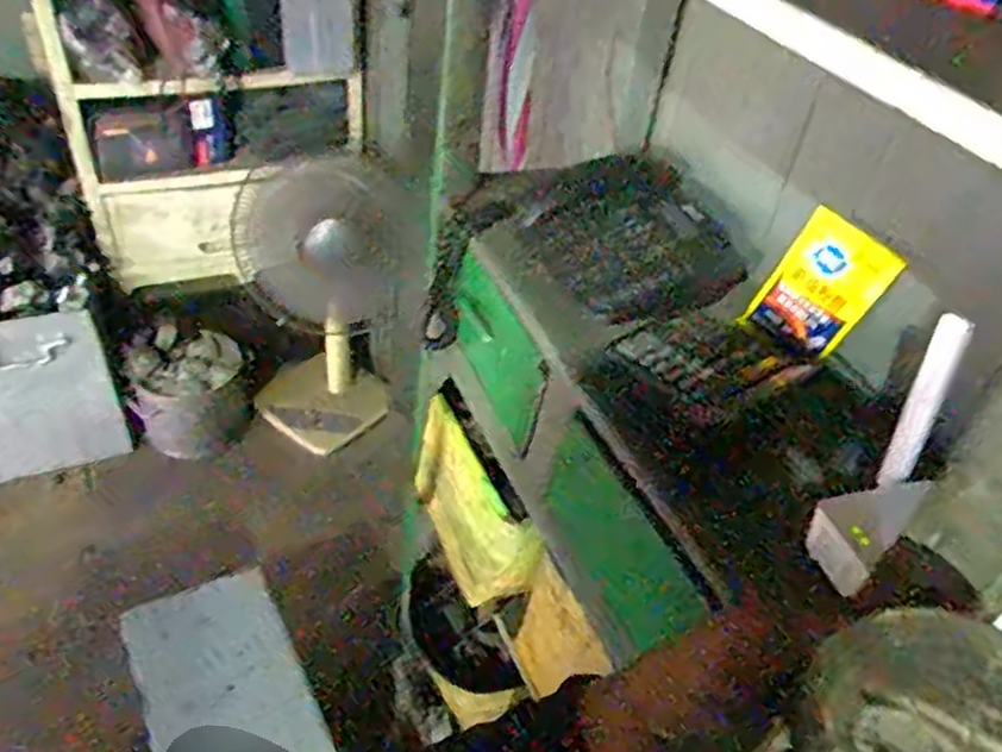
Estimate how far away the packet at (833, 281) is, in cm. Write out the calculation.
Endpoints: (864, 231), (784, 345)
True size ≈ 12.2 cm
Size in the image = √((864 − 784)² + (345 − 231)²) = 139 px
Focal length ≈ 790 px
Depth = focal length × true size / size in the image = 790 × 12.2 / 139 = 69.3 cm
